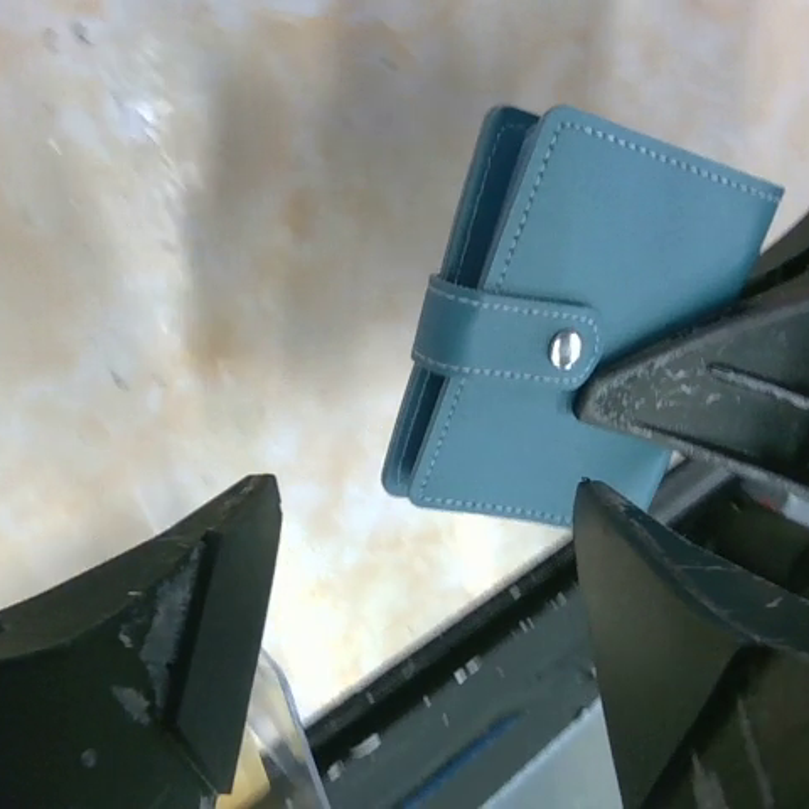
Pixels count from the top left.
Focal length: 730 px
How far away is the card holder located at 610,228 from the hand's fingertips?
3.1 inches

